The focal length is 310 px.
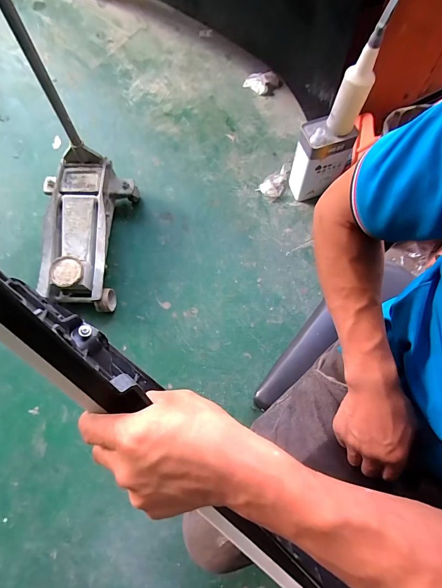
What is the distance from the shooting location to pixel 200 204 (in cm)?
125.1

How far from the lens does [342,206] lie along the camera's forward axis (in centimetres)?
34.6

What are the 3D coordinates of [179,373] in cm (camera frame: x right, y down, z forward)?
(-13.6, 27.0, 102.7)

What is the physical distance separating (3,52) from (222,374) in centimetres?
166.7

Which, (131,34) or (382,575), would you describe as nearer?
(382,575)

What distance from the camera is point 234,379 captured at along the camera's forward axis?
1.014 m

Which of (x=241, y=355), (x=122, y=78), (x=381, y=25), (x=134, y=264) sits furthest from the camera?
(x=122, y=78)

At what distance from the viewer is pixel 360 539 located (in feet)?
0.593

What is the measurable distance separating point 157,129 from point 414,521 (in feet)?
4.960

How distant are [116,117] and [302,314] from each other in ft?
3.670

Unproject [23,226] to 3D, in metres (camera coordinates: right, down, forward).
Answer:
(-0.743, -0.246, 1.244)

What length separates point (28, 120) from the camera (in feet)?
4.545

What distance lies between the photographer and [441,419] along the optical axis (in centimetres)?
33.3

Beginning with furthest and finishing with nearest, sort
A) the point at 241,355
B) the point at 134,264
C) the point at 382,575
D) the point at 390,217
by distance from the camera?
the point at 134,264 > the point at 241,355 > the point at 390,217 > the point at 382,575

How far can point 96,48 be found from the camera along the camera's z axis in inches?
60.96

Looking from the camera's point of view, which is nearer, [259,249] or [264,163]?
[259,249]

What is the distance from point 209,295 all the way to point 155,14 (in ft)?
4.441

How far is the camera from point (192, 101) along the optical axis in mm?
1433

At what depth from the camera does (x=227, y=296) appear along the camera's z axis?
3.679 ft

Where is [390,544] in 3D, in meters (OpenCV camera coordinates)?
(0.108, 0.161, 0.179)

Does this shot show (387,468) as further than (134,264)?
No

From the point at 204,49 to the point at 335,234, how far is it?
61.36 inches

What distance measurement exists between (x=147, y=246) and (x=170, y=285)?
0.612 feet
